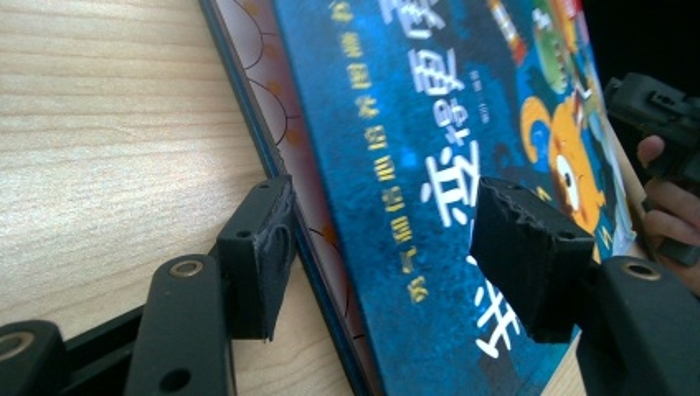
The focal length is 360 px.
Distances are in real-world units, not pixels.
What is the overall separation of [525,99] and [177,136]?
187mm

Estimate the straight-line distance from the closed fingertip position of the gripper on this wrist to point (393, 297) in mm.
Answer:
23

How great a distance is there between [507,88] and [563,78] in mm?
79

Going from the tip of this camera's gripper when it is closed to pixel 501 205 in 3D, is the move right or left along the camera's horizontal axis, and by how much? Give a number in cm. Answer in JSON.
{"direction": "right", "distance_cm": 2.9}

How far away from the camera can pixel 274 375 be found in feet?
0.308

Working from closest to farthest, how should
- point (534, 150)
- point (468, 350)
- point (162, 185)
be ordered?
point (162, 185) → point (468, 350) → point (534, 150)

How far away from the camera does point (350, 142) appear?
0.112 meters

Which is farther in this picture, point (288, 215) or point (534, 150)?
point (534, 150)

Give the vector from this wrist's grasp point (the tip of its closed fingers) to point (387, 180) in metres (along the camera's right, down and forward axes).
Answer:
(0.003, -0.013, 0.005)

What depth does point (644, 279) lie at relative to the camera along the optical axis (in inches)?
2.47

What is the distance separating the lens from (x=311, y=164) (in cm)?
10.7

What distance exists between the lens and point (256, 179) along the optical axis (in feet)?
0.361

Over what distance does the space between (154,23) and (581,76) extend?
27.8 centimetres

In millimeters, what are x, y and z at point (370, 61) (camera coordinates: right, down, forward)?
(7, -49, 128)

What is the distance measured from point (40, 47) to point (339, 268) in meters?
0.094

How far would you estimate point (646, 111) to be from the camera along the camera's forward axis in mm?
262

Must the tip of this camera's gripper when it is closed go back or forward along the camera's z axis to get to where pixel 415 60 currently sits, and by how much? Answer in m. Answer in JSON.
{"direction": "forward", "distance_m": 0.036}

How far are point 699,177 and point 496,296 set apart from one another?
23.8 cm

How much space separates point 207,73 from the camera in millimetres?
114

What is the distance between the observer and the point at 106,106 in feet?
0.302

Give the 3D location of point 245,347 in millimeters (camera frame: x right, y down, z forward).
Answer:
(-27, 39, 92)

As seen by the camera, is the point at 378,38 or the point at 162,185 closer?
the point at 162,185

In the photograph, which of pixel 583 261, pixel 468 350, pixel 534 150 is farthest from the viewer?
pixel 534 150

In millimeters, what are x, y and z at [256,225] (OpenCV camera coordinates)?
(-18, 5, 68)

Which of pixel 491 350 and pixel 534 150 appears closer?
pixel 491 350

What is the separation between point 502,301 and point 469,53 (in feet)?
0.393

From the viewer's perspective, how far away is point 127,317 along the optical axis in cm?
6.1
